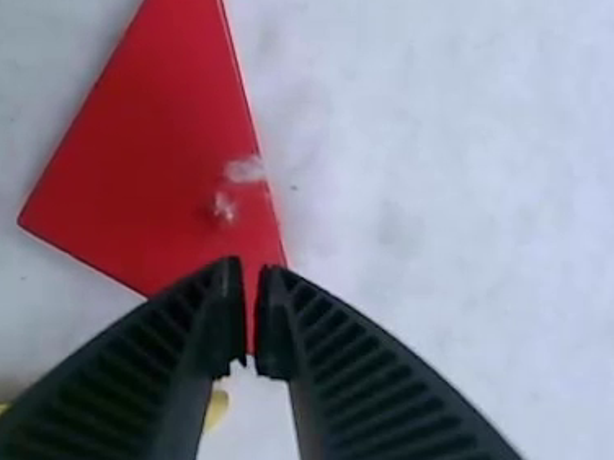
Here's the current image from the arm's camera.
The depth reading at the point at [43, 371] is 15.0cm.
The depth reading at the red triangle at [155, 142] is 13.6cm.
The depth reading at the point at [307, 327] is 11.3cm.
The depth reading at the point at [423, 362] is 10.2cm.
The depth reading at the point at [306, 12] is 13.9cm.
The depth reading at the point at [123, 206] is 13.8cm.
